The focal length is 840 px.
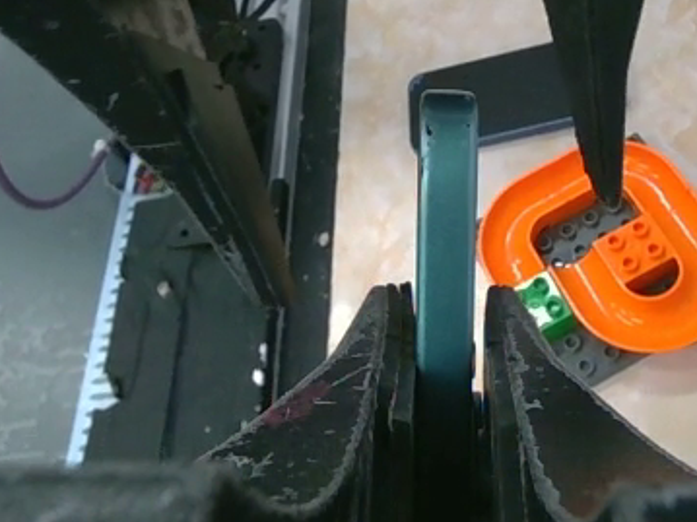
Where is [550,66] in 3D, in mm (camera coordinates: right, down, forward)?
(139, -134, 558)

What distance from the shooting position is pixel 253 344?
0.55m

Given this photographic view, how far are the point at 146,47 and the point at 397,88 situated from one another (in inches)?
18.44

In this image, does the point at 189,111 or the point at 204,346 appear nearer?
the point at 189,111

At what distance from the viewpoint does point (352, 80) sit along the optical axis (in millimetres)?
629

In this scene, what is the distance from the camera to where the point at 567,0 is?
15.7 cm

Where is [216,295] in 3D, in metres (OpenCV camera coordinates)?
(-0.085, 0.022, 0.581)

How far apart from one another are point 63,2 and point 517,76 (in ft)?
1.52

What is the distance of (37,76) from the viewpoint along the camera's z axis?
0.75m

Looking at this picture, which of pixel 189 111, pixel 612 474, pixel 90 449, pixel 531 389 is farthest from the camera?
pixel 90 449

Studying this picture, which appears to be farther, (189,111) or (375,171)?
(375,171)

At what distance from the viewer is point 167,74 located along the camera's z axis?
0.538ft

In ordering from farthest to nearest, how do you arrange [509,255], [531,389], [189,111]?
[509,255]
[189,111]
[531,389]

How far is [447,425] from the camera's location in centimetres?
11.0

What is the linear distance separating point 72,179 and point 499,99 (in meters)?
0.34

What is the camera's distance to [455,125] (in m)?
0.11

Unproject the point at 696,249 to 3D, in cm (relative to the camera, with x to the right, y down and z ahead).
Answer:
(19.2, -0.6, 44.2)

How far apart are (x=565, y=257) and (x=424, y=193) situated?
0.40 m

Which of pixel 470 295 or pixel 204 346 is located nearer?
pixel 470 295

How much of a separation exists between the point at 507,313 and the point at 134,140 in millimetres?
81

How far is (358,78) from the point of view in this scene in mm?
628

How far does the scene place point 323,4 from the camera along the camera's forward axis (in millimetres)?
679

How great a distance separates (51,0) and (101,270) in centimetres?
50.5
